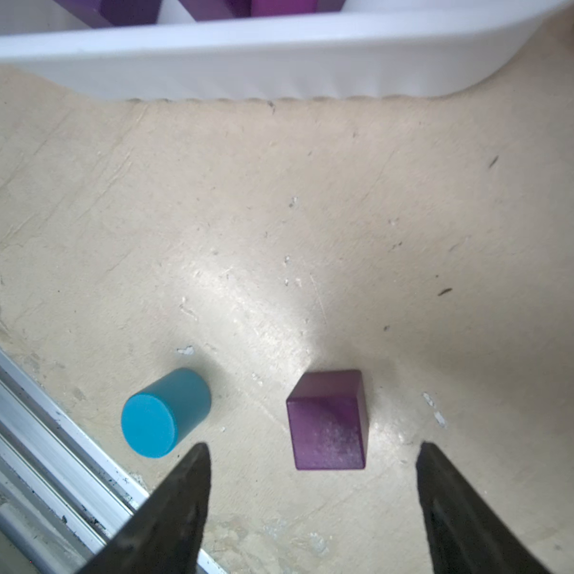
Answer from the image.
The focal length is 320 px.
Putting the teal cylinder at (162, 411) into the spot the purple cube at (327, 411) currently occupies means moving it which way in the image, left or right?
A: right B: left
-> A
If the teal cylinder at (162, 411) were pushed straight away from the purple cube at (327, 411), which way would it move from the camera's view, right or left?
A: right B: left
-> B
